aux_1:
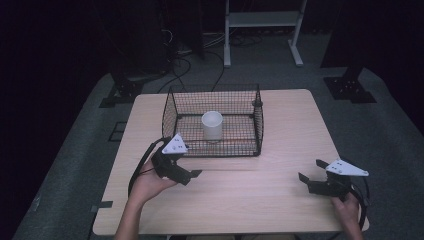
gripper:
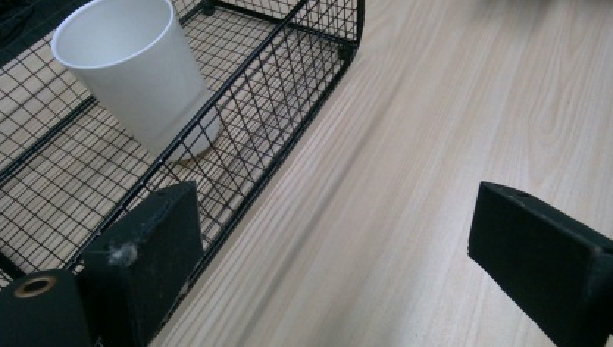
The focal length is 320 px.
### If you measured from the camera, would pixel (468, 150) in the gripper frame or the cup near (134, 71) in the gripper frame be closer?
cup near (134, 71) in the gripper frame

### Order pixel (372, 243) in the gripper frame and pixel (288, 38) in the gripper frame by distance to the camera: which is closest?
pixel (372, 243) in the gripper frame

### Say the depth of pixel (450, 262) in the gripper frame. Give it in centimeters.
20.9

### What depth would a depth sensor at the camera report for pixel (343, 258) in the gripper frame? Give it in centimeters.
21.6

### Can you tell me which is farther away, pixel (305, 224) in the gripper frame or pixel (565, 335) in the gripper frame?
pixel (305, 224) in the gripper frame

